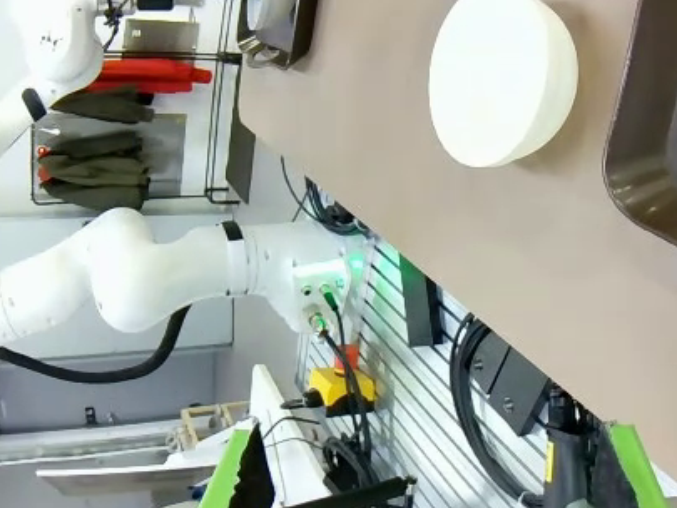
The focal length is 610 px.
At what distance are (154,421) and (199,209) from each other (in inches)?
72.09

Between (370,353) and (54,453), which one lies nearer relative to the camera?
(370,353)

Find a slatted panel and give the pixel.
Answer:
[425, 500]

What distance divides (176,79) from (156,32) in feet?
1.19

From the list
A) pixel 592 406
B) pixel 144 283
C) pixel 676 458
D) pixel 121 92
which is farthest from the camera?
pixel 121 92

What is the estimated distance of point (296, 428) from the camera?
1.03 meters

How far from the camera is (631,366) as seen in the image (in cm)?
30.1

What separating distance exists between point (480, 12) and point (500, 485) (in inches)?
19.63

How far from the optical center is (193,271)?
2.765ft

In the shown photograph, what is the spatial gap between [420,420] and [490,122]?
538 millimetres

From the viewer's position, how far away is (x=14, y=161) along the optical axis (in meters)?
3.60

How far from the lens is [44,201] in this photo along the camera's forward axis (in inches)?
148.14

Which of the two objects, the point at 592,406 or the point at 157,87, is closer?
the point at 592,406

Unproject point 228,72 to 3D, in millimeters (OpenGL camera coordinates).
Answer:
(-723, 1152, -3733)

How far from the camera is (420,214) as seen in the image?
49.9 centimetres

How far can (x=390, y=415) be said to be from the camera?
85.5 cm

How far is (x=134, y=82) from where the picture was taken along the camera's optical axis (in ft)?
11.71

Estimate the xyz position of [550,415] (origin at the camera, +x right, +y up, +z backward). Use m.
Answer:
(0.187, -0.145, -0.505)
